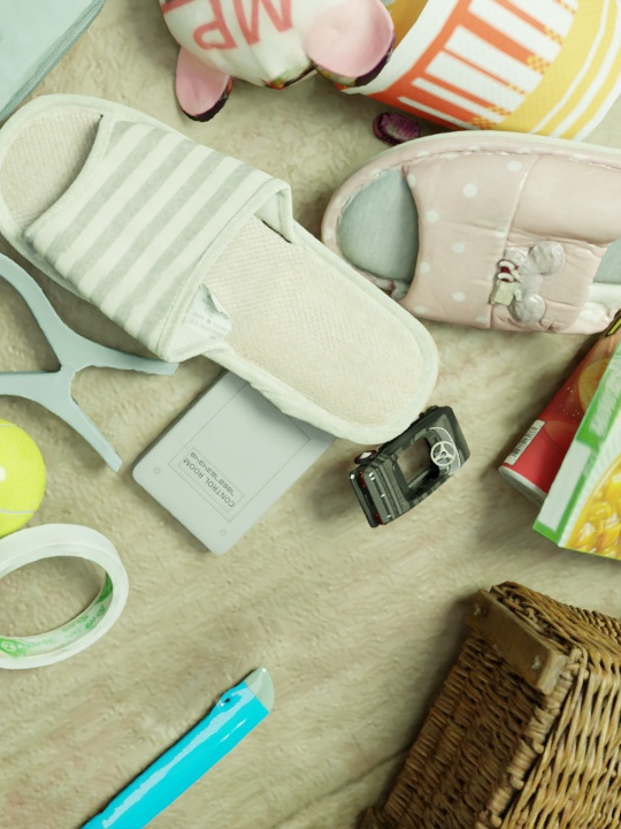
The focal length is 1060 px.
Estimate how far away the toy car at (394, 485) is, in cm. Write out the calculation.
Edge pixels: (358, 500), (462, 431)
Real size ≈ 7.2 cm
Size in the image = √((462 − 358)² + (500 − 431)²) = 125 px
Distance = focal length × real size ÷ size in the image = 1060 × 7.2 ÷ 125 = 61.1 cm
